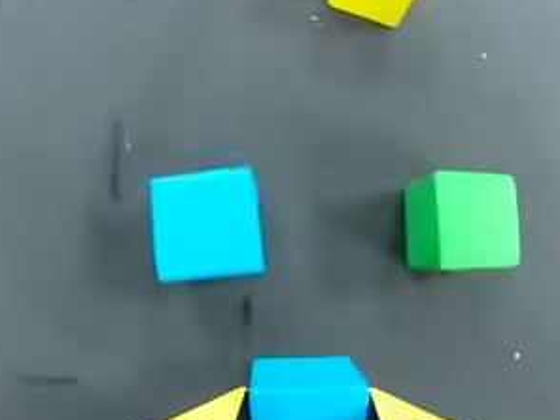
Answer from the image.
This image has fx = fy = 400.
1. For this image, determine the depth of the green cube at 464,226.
around 4.5 in
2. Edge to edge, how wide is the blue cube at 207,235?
around 1.2 in
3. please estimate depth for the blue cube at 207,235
around 4.3 in
